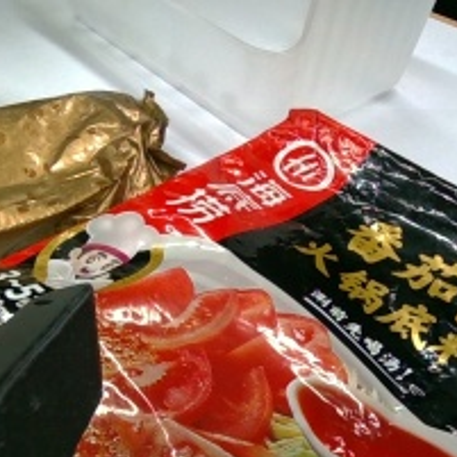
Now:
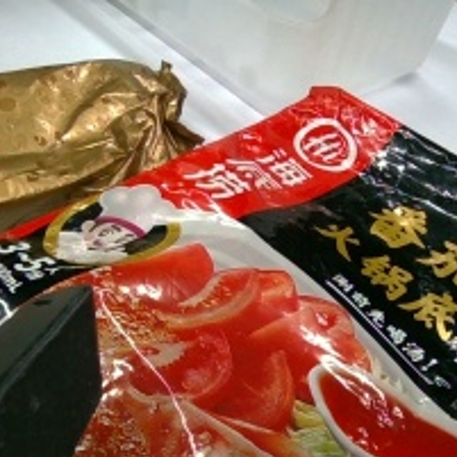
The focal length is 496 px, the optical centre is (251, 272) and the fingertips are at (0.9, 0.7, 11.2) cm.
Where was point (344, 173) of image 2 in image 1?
[323, 192]
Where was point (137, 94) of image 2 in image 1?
[121, 124]
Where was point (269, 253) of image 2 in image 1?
[248, 273]
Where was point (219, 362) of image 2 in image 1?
[200, 380]
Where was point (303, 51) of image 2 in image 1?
[280, 75]
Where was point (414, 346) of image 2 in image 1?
[390, 357]
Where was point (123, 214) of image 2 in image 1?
[109, 241]
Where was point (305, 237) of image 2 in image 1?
[285, 256]
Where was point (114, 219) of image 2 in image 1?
[101, 246]
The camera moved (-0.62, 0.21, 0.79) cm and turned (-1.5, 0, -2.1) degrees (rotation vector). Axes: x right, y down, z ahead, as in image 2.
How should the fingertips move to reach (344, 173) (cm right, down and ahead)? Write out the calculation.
In image 1: (323, 192)
Lens distortion: small
Corrected for the turn = (323, 192) rotated by (1.5, 0, 2.1) degrees = (326, 181)
Shift in x = 326 − 344 = -18 px
Pixels from centre = 326 − 251 = 75 px
Depth = (focal length × move right − pixels from centre × move ahead) / shift = (496 × (-0.62) − 75 × 0.79) / (-18) = (-307.52 − 59.25) / (-18) = -366.77 / (-18) = 20.4 cm
Right of the camera = (x − centre x) × depth / focal length = (344 − 251) × 20.4 / 496 = 3.8 cm
Down from the camera = (y − centre y) × depth / focal length = (173 − 272) × 20.4 / 496 = -4.1 cm
Offset = (right, down, depth) − fingertips = (3.8, -4.1, 20.4) − (0.9, 0.7, 11.2) = (2.9, -4.8, 9.2) cm
Is that point where the fingertips would close? no
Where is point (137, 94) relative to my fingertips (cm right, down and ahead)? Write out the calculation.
In image 1: (121, 124)
Lens distortion: small
Corrected for the turn = (121, 124) rotated by (1.5, 0, 2.1) degrees = (126, 105)
Shift in x = 126 − 137 = -11 px
Pixels from centre = 126 − 251 = -125 px
Depth = (focal length × move right − pixels from centre × move ahead) / shift = (496 × (-0.62) − (-125) × 0.79) / (-11) = (-307.52 − (-98.75)) / (-11) = -208.77 / (-11) = 19.0 cm
Right of the camera = (x − centre x) × depth / focal length = (137 − 251) × 19.0 / 496 = -4.4 cm
Down from the camera = (y − centre y) × depth / focal length = (94 − 272) × 19.0 / 496 = -6.8 cm
Offset = (right, down, depth) − fingertips = (-4.4, -6.8, 19.0) − (0.9, 0.7, 11.2) = (-5.3, -7.5, 7.8) cm
Is that point where the fingertips would close? no
